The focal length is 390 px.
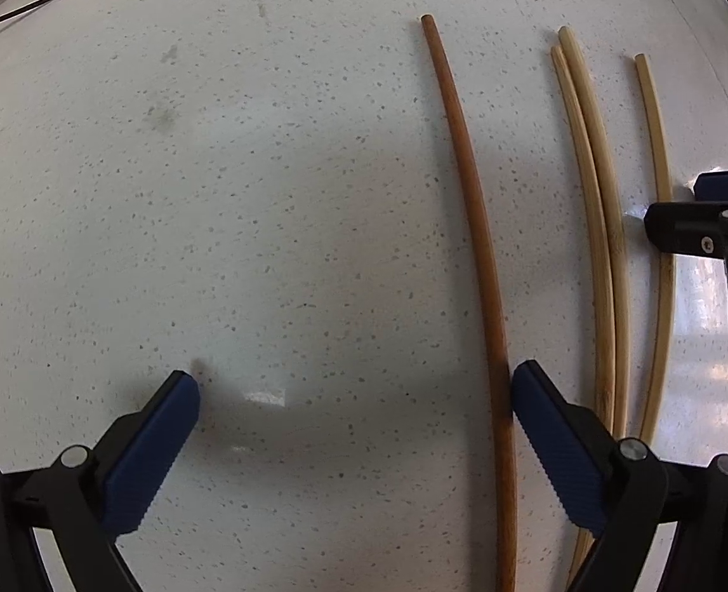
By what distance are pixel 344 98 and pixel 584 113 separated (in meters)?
0.095

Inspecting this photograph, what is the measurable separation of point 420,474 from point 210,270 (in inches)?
3.75

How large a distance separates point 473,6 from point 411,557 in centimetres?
21.9

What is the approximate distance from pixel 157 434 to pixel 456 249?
10.2 cm

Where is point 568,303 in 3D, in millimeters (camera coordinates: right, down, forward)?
(70, 4, 122)

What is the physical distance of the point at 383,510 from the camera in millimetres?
116

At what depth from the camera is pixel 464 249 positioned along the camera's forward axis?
0.400ft

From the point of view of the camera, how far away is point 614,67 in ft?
0.423

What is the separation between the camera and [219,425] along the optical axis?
4.59 inches

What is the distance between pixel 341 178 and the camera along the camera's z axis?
0.123 meters

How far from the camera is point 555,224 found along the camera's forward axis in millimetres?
123

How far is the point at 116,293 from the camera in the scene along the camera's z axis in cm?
11.8

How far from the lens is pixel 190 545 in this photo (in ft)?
0.371

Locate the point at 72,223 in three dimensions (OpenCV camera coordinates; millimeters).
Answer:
(-114, -26, 119)

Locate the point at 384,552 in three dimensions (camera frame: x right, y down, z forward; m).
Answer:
(0.008, 0.090, 0.115)

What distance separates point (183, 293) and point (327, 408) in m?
0.060

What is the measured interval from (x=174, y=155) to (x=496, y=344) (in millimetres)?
129

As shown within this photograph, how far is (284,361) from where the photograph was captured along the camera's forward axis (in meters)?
0.119
